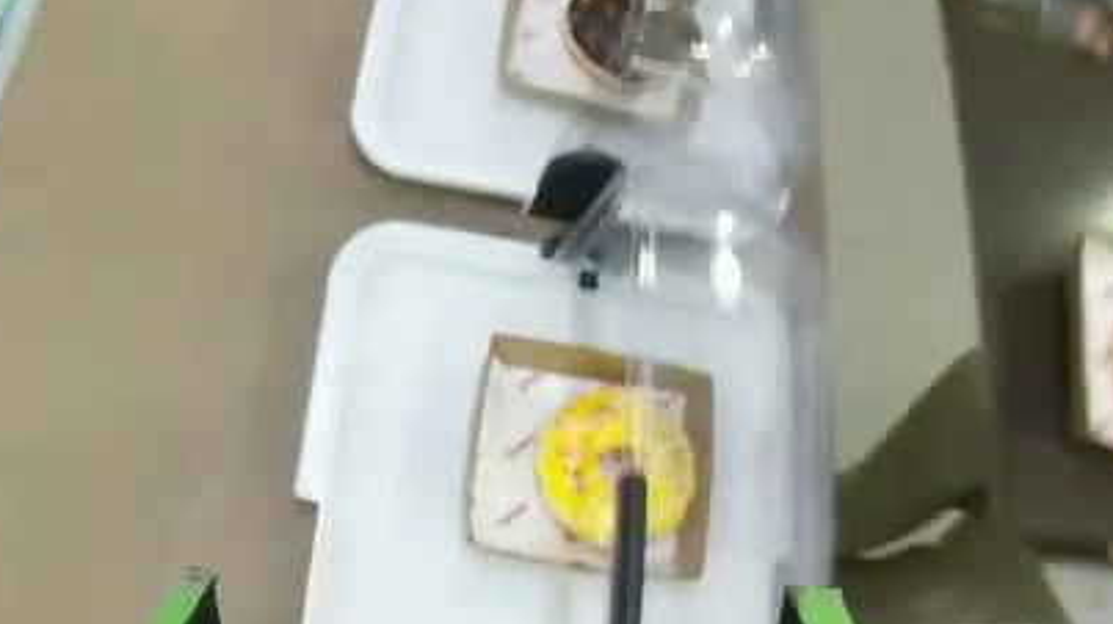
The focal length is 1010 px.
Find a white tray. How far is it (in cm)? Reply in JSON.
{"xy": [434, 117], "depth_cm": 67.3}
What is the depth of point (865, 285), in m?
1.718
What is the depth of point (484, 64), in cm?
69.6
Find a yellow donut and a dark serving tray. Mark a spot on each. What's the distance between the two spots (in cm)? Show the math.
Yellow donut: at (589, 448), depth ~ 57.7 cm
Dark serving tray: at (1081, 144), depth ~ 52.7 cm
Offset in the image plane ~ 35.8 cm
Depth offset = 57.7 - 52.7 = 5.0 cm
Distance = sqrt(offset in the image plane**2 + depth offset**2) = sqrt(35.8**2 + 5.0**2) = 36.1 cm
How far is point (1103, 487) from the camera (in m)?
0.439
